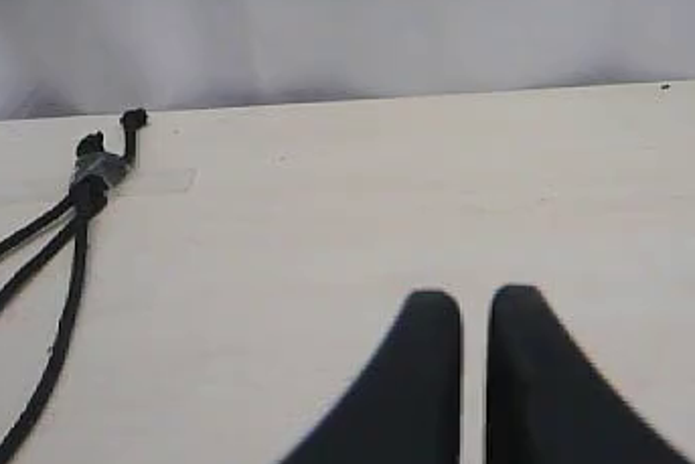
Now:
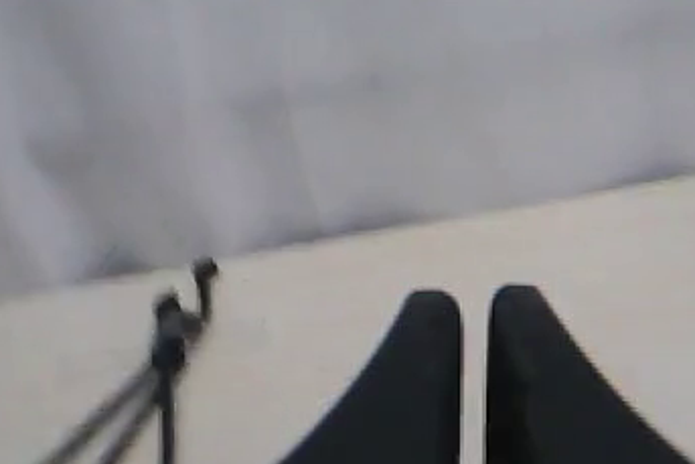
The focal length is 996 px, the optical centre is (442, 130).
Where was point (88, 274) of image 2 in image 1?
[10, 106]
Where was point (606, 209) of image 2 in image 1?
[550, 107]
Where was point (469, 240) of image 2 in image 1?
[409, 120]
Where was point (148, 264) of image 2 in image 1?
[75, 104]
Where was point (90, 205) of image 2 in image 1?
[20, 35]
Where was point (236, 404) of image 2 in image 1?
[153, 246]
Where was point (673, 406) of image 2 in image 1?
[593, 292]
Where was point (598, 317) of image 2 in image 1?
[530, 204]
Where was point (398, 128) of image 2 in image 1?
out of view
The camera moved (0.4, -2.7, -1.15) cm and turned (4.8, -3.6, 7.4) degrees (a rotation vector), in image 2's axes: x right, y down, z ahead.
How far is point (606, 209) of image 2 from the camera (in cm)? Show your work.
Match in image 1: (550, 107)
Lens distortion: small
Corrected for the turn = (550, 107) rotated by (-4.8, 3.6, -7.4) degrees = (615, 173)
Disparity in y = 173 − 209 = -36 px
Pixels from centre = 173 − 130 = 43 px
Depth = (focal length × move down − pixels from centre × move ahead) ÷ disparity = (996 × (-2.7) − 43 × (-1.15)) ÷ (-36) = (-2689.2 − (-49.45)) ÷ (-36) = -2639.75 ÷ (-36) = 73.3 cm
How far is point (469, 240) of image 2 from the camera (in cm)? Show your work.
Match in image 1: (409, 120)
Lens distortion: small
Corrected for the turn = (409, 120) rotated by (-4.8, 3.6, -7.4) degrees = (476, 204)
Disparity in y = 204 − 240 = -36 px
Pixels from centre = 204 − 130 = 74 px
Depth = (focal length × move down − pixels from centre × move ahead) ÷ disparity = (996 × (-2.7) − 74 × (-1.15)) ÷ (-36) = (-2689.2 − (-85.1)) ÷ (-36) = -2604.1 ÷ (-36) = 72.3 cm
